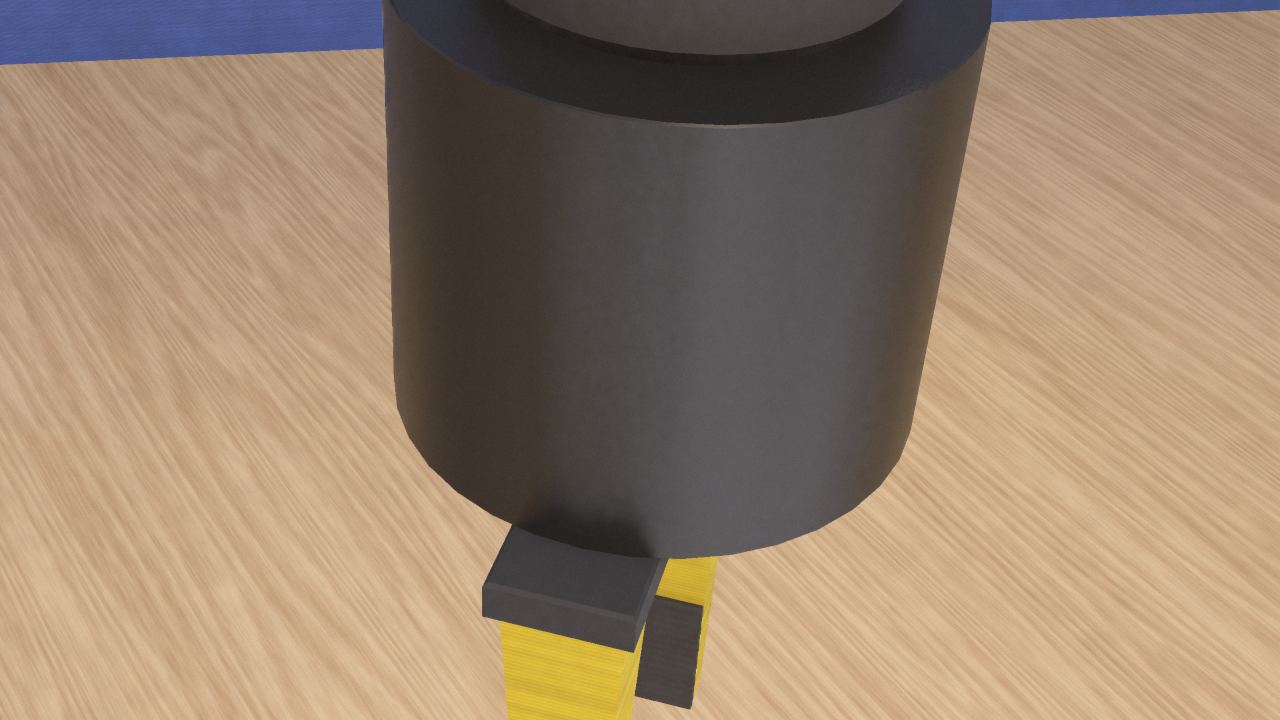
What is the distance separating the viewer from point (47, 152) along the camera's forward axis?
7.490 feet

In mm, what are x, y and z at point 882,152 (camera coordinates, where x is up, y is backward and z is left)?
(22, -191, -25)

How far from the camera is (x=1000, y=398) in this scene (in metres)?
1.982

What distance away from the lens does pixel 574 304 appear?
19.7 centimetres

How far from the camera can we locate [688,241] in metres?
0.190

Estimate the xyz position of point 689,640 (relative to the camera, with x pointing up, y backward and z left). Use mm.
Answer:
(-48, -314, -9)

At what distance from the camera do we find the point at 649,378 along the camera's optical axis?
0.660 feet

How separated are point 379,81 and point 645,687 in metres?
2.219

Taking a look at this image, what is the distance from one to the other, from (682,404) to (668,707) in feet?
4.701

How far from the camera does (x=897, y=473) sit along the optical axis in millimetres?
1873

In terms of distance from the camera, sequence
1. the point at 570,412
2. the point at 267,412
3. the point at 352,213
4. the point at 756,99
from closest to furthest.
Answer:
the point at 756,99
the point at 570,412
the point at 267,412
the point at 352,213

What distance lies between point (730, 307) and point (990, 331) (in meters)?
1.925

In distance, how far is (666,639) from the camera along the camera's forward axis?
31.5 centimetres

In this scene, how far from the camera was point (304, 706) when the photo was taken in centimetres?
158.4

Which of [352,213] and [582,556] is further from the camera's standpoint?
[352,213]

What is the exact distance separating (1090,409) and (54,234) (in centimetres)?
120.5

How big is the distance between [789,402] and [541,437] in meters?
0.029

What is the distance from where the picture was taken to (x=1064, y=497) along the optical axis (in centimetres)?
185.7

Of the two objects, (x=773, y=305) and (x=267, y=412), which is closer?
(x=773, y=305)

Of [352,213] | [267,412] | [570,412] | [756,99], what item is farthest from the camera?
[352,213]

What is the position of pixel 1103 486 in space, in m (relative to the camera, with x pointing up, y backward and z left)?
(-0.130, -1.874, -0.477)

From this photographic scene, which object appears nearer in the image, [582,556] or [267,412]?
[582,556]

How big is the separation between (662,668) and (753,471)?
116 millimetres
